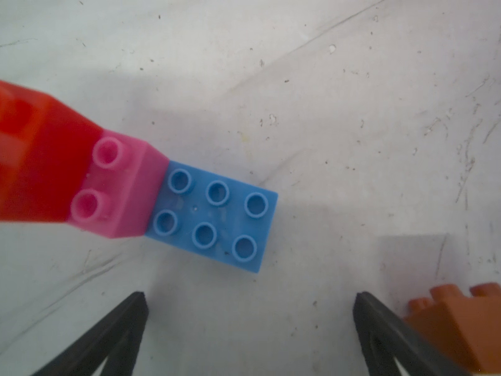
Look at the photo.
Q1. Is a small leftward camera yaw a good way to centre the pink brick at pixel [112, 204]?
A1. yes

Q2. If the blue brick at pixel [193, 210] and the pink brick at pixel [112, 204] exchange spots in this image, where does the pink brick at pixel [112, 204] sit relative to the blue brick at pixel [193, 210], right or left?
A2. right

